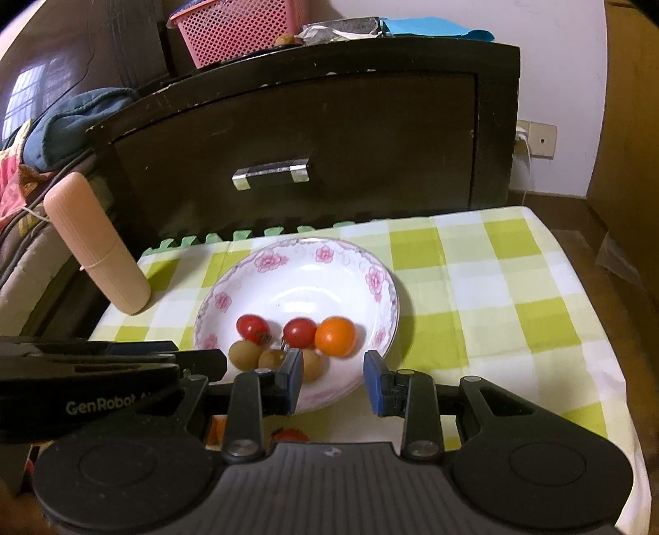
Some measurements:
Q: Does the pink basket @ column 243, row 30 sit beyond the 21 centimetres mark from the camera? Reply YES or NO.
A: YES
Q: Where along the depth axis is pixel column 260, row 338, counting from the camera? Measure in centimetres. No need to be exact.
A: approx. 25 centimetres
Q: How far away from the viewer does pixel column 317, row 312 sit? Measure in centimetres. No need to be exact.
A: approx. 28 centimetres
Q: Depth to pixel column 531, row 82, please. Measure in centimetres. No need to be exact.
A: approx. 47 centimetres
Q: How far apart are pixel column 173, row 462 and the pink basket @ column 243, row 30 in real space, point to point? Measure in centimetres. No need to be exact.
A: approx. 58 centimetres
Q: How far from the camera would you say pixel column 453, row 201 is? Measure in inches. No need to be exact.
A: approx. 13 inches
